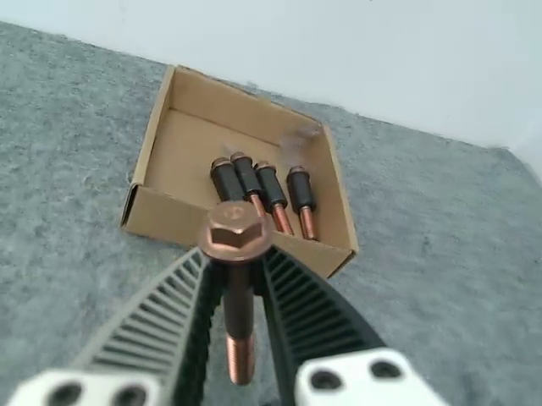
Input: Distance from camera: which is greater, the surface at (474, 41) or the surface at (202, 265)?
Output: The surface at (474, 41).
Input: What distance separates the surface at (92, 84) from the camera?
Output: About 36.9 centimeters.
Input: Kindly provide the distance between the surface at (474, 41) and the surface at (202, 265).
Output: About 55.6 centimeters.
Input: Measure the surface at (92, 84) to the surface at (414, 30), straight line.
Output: About 38.6 centimeters.
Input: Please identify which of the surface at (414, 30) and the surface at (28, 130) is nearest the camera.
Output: The surface at (28, 130).
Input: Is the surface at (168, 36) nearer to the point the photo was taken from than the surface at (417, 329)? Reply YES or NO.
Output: NO.
